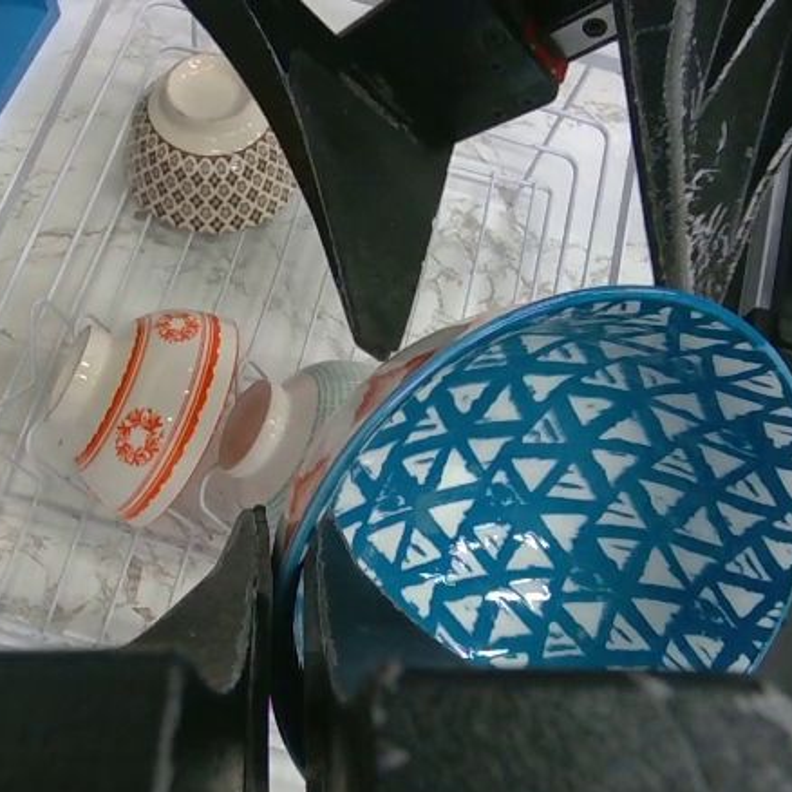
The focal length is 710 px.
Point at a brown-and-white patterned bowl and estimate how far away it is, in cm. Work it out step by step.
Position in the image: (210, 172)
Opposite edges: (161, 77), (237, 229)
Span in the image = √((237 − 161)² + (229 − 77)²) = 170 px
Real span ≈ 9.6 cm
Depth = focal length × real span ÷ span in the image = 710 × 9.6 ÷ 170 = 40.1 cm
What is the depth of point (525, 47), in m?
0.184
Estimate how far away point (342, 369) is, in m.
0.336
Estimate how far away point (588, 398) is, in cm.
16.2
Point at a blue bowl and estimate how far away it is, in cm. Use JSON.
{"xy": [581, 492], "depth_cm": 17.3}
